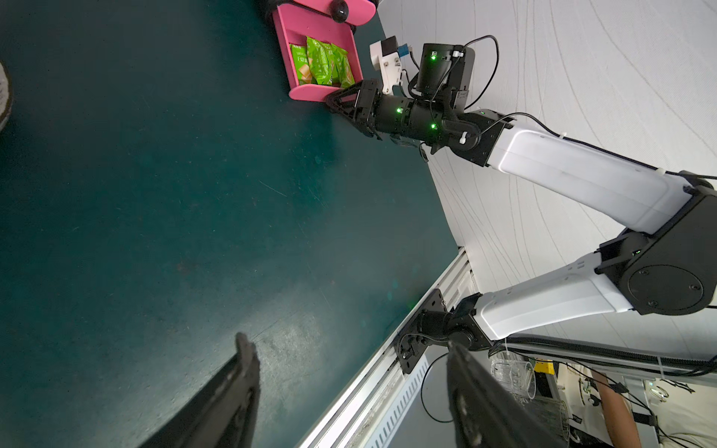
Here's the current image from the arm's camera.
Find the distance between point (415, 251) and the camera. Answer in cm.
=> About 58.2 centimeters
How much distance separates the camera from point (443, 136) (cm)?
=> About 34.9 centimeters
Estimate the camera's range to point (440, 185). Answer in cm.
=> About 73.1 centimeters
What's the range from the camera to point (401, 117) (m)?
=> About 0.373 meters
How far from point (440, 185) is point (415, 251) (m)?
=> About 0.243 meters
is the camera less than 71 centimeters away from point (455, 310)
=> Yes
